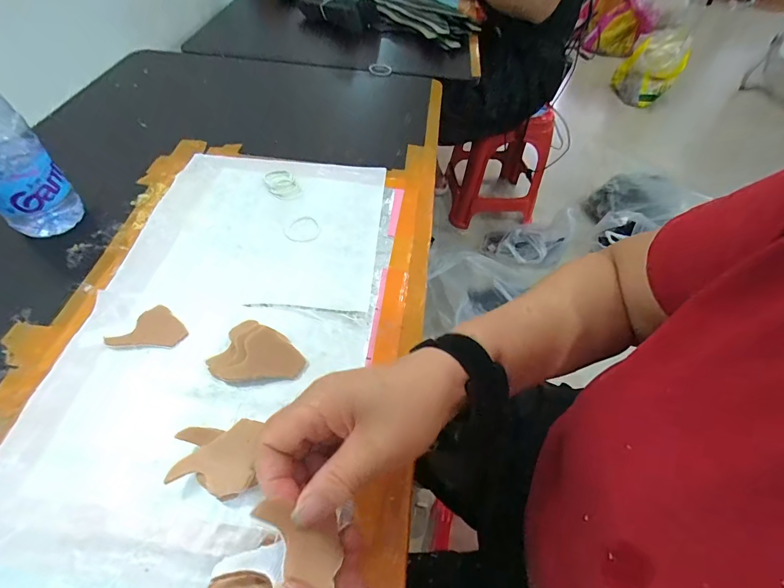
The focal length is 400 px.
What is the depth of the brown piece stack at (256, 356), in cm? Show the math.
Edges: (206, 361), (307, 361)
Actual size ≈ 9.0 cm
Size in the image = 307 - 206 = 101 px
Distance from the camera = focal length × actual size / size in the image = 400 × 9.0 / 101 = 35.6 cm
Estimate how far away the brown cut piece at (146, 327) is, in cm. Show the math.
Edges: (111, 347), (169, 309)
Actual size ≈ 6.5 cm
Size in the image = √((169 - 111)² + (347 - 309)²) = 69 px
Distance from the camera = focal length × actual size / size in the image = 400 × 6.5 / 69 = 37.7 cm
